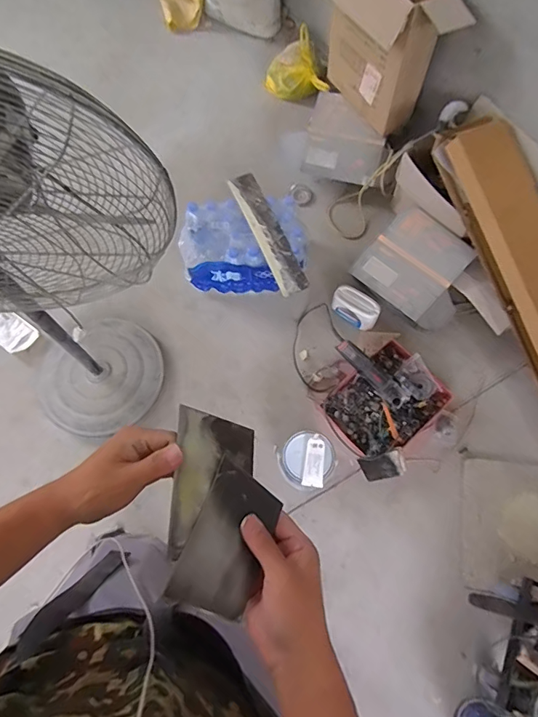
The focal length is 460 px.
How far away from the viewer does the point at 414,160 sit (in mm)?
1481

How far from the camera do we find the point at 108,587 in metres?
0.604

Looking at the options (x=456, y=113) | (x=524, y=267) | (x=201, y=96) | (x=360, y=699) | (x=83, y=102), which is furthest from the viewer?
(x=201, y=96)

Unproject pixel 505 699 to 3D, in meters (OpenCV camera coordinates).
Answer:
(0.556, 0.802, 1.085)

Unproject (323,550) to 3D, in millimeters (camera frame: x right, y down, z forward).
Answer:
(157, 554, 1335)

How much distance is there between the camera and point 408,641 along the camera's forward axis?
1239mm

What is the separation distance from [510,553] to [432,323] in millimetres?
693

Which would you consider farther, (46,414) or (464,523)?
(46,414)

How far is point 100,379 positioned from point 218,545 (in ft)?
3.718

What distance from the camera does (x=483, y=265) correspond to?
1367mm

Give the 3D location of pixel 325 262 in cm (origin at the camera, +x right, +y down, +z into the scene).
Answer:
(19.6, -33.6, 161.1)

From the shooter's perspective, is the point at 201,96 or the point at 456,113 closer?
the point at 456,113

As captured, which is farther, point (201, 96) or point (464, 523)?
point (201, 96)

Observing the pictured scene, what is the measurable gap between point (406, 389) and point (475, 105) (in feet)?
2.967

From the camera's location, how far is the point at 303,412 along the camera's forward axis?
1.432 m

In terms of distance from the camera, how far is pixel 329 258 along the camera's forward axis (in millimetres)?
1615

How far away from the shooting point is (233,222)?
1426mm

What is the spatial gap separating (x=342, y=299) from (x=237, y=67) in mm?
1138

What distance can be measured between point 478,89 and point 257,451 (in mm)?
1287

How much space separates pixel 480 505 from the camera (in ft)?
4.399

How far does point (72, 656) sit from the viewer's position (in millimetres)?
441

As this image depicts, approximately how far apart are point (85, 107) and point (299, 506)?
45.83 inches

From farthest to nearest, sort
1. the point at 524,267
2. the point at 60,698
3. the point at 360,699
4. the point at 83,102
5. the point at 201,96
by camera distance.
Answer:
the point at 201,96 → the point at 524,267 → the point at 360,699 → the point at 83,102 → the point at 60,698
